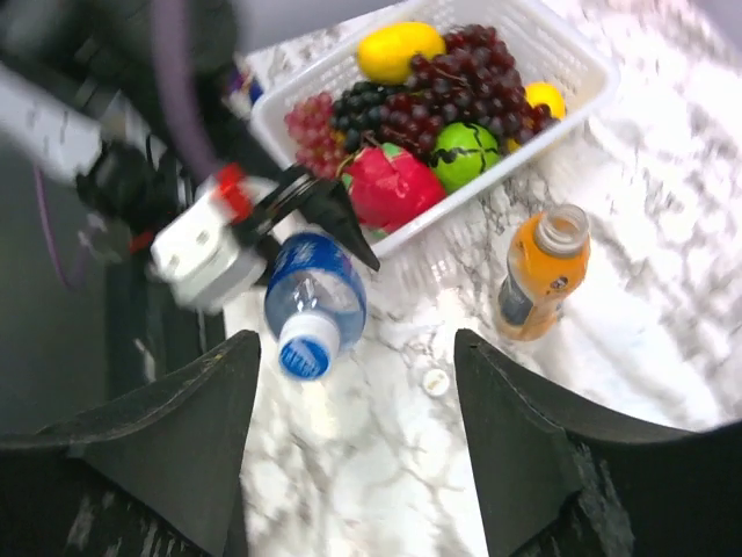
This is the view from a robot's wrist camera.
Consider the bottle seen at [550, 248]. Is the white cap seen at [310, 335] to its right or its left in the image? left
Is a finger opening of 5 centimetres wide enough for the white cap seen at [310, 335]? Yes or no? Yes
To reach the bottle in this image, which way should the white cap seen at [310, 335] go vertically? up
